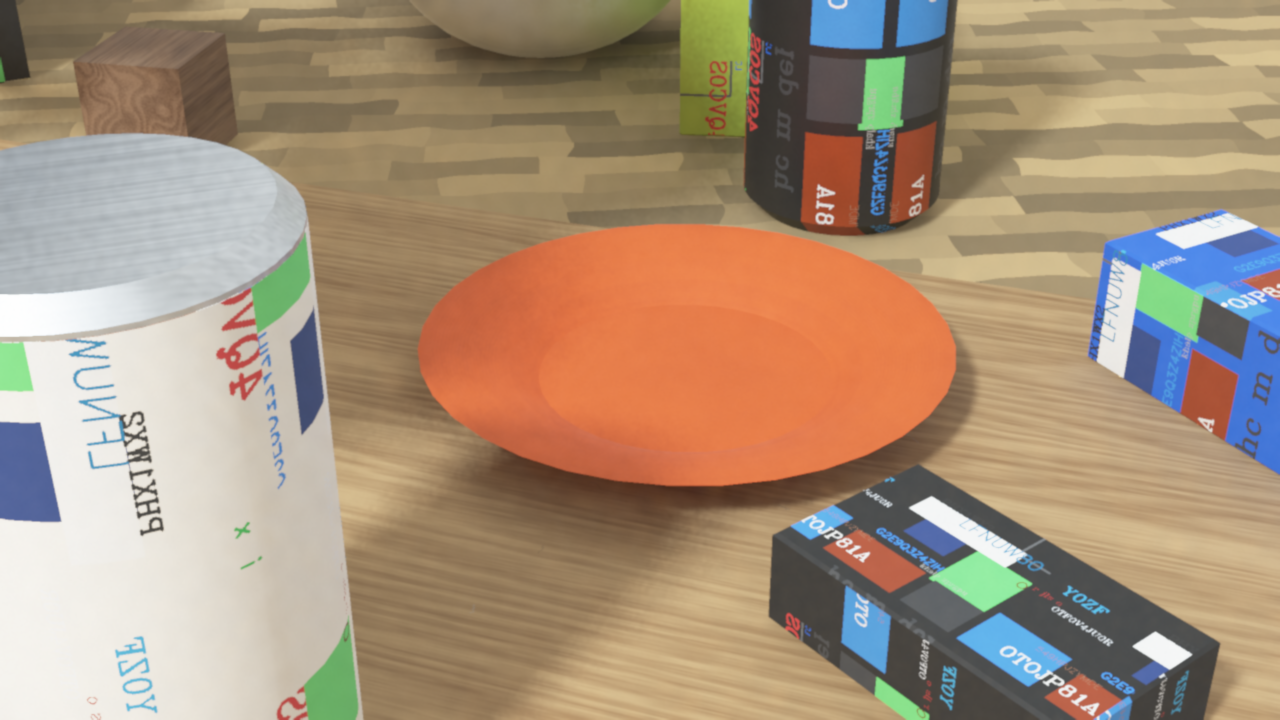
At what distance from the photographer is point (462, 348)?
431 millimetres

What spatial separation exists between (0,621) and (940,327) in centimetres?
26.4

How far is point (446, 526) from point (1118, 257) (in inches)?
7.45

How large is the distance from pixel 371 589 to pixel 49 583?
0.128 metres

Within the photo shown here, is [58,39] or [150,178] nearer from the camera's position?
[150,178]

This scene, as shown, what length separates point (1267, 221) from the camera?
531 millimetres

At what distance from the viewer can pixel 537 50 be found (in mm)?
652

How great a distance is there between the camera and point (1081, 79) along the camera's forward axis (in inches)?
25.46

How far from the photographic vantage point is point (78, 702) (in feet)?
0.818

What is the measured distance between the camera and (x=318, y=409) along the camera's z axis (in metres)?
0.259

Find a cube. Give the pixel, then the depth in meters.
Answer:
[158,85], 0.549 meters

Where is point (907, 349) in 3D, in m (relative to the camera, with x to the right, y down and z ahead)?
(0.070, -0.003, 0.430)

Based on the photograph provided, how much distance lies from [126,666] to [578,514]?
0.154 meters

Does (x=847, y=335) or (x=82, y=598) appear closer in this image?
(x=82, y=598)

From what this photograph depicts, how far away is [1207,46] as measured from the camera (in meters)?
0.681

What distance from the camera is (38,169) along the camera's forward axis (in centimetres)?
25.7

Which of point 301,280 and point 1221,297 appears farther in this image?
point 1221,297

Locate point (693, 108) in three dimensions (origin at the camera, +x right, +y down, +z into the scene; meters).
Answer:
(0.019, -0.090, 0.590)
